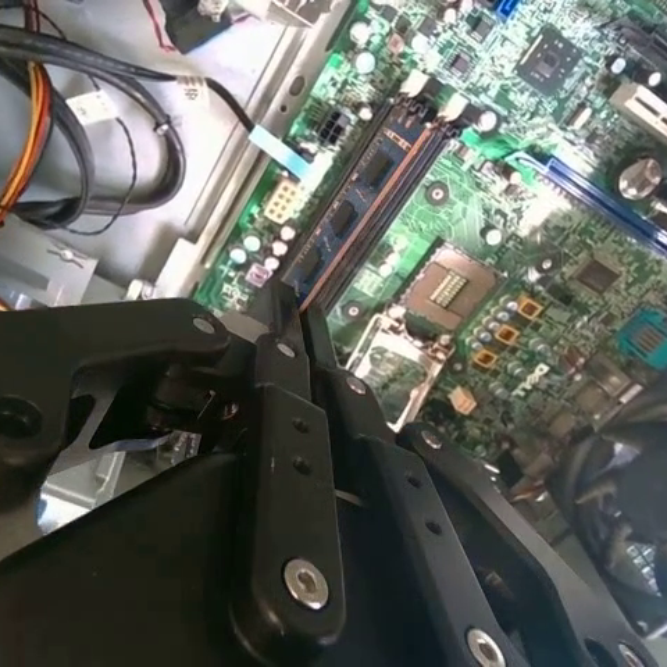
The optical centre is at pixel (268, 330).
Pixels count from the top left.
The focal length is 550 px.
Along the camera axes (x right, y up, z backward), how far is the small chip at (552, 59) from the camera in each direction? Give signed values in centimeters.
12.7, 12.2, -24.3
